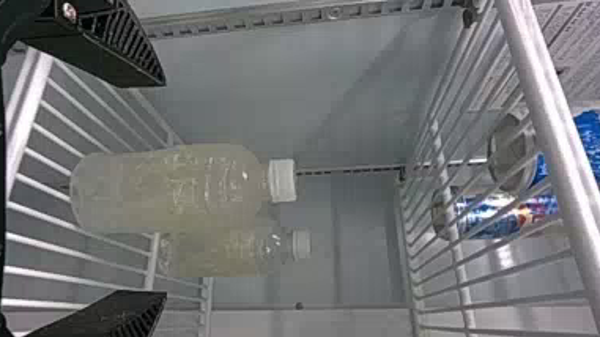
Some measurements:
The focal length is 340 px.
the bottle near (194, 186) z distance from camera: 220 mm
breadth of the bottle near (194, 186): 57 mm
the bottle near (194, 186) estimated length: 154 mm
